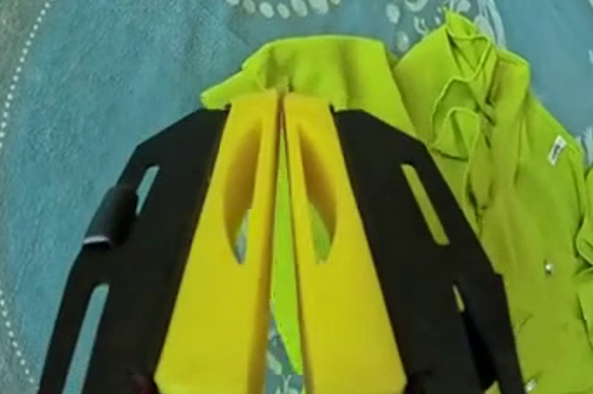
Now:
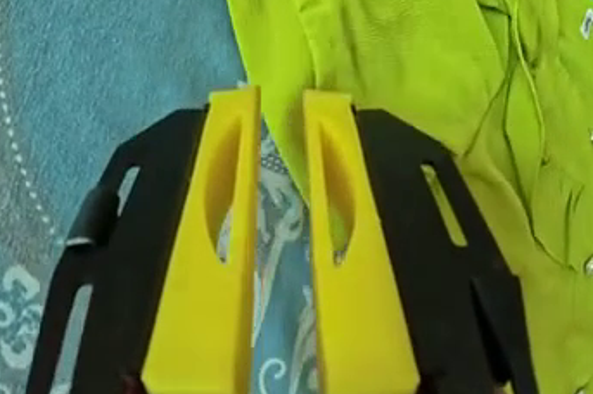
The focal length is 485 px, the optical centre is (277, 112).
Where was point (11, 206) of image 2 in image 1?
[5, 370]
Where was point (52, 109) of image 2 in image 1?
[39, 294]
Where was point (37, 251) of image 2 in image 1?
out of view
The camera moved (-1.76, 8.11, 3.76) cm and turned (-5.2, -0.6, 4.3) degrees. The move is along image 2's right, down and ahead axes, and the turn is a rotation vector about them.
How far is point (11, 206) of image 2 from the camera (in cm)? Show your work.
In image 1: (5, 370)
Lens distortion: too large to triangulate
Depth by eye ≈ 17.1 cm
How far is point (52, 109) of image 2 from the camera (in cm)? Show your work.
In image 1: (39, 294)
Lens distortion: too large to triangulate
Depth by eye ≈ 18.9 cm
